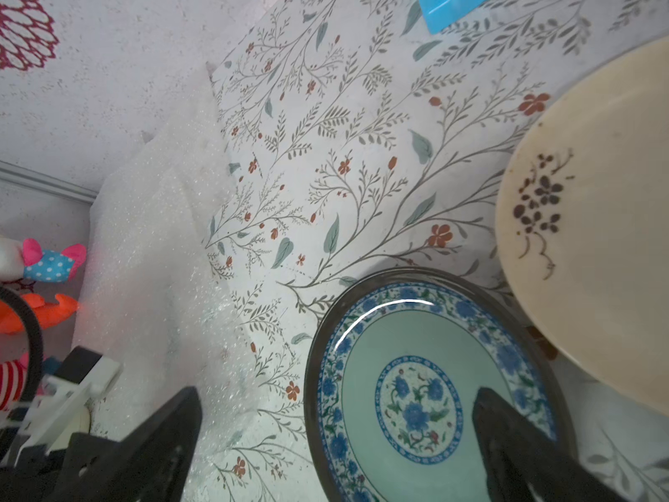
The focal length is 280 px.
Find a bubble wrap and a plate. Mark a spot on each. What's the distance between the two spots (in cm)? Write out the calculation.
Bubble wrap: pixel (158, 316), depth ≈ 41.1 cm
Plate: pixel (417, 340), depth ≈ 17.9 cm
Offset across the image ≈ 31.7 cm
Depth offset = 41.1 − 17.9 = 23.2 cm
Straight-line distance = √(offset across the image² + depth offset²) = √(31.7² + 23.2²) = 39.3 cm
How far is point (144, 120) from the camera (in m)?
0.59
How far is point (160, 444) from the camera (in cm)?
7.5
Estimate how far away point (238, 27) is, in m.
0.46
